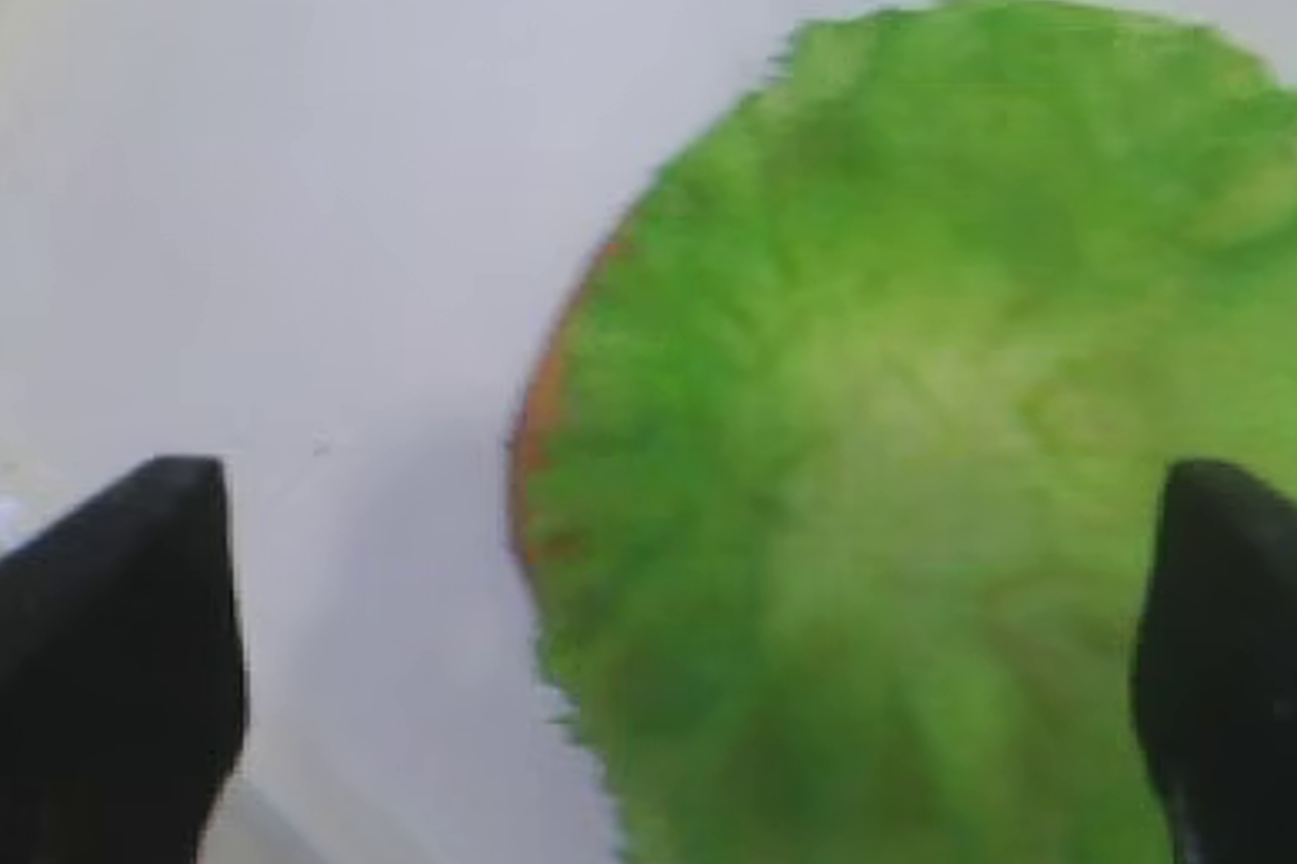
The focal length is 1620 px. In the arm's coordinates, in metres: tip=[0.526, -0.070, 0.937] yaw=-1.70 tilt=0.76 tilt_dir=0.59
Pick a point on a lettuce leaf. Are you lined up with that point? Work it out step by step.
Lettuce leaf: at (1008, 485)
Going straight down, the gripper lands at: (1033, 565)
Gap right in the picture ≈ -0.002 m
Gap up in the picture ≈ 0.009 m
Picture right, in the arm's axes = (cos(yaw), sin(yaw)) = (cos(-1.70), sin(-1.70)) = (-0.129, -0.992)
Picture up, in the arm's axes = (-sin(yaw), cos(yaw)) = (0.992, -0.129)
Move = gap right × picture right + gap up × picture up = -0.002 × (-0.129, -0.992) + 0.009 × (0.992, -0.129) = (0.009, 0.001) m
New position = tip + move = (0.526, -0.070) + (0.009, 0.001) = (0.535, -0.069) m
Length of the move = √(0.009² + 0.001²) = 0.009 m
Lined up (within 0.02 m)? 0.009 < 0.02, so yes
